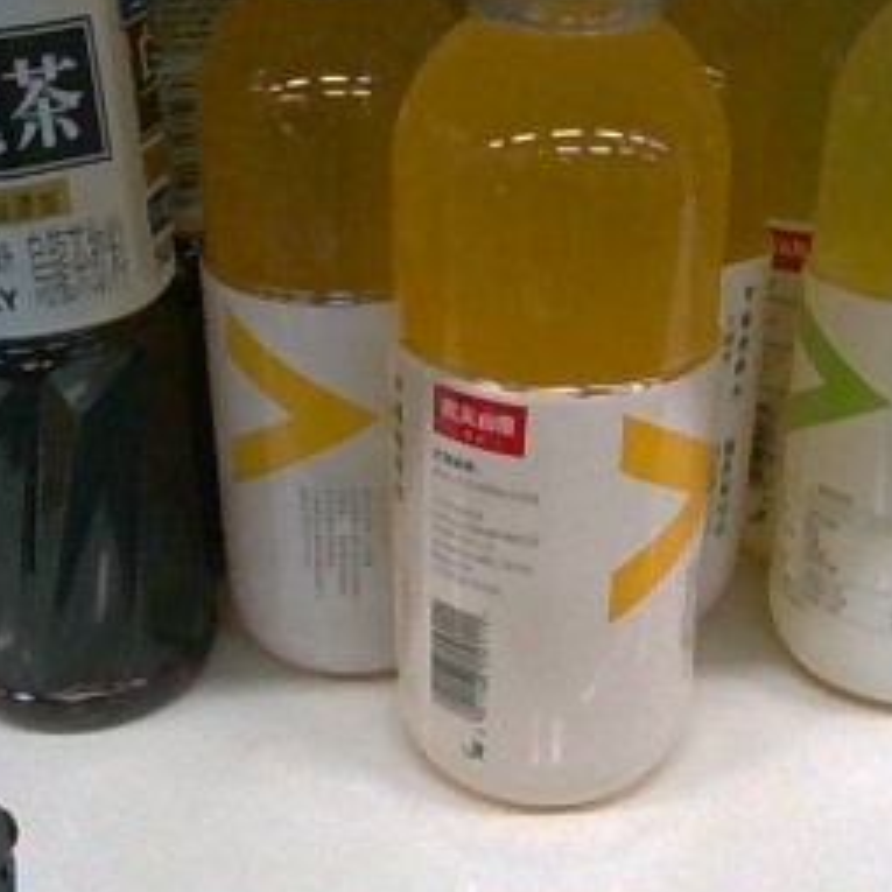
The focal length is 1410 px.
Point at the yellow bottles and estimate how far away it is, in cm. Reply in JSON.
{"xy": [564, 344], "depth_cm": 24.9}
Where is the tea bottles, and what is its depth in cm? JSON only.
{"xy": [26, 344], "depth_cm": 27.8}
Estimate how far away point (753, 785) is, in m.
0.306
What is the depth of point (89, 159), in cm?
26.9
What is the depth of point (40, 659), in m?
0.314
